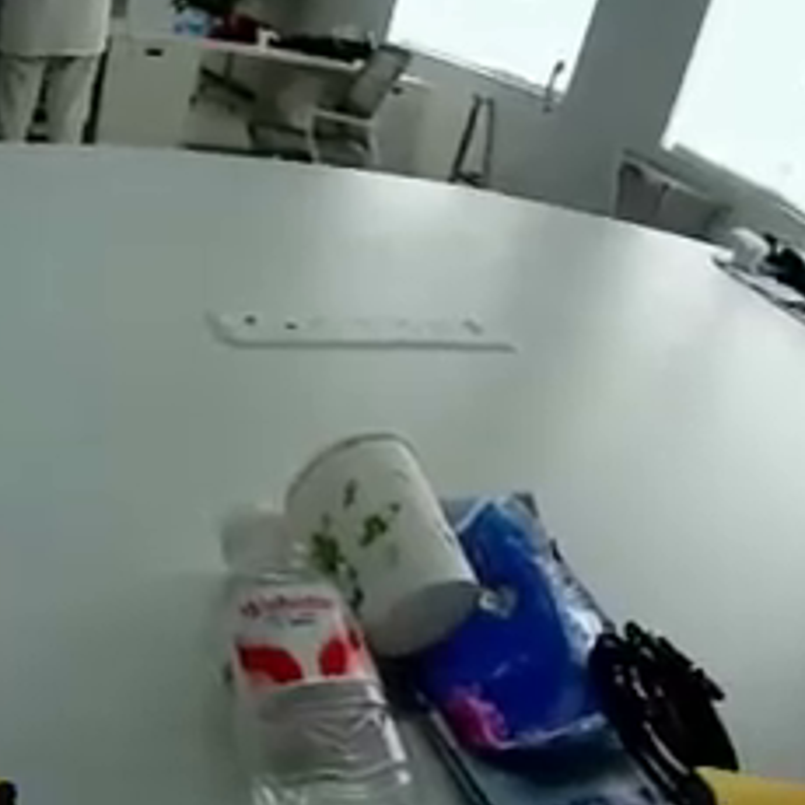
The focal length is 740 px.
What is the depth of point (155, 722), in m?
0.278
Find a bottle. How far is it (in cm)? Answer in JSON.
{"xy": [323, 757], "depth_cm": 24.2}
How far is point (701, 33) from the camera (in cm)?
247.4
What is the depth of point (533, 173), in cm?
345.0
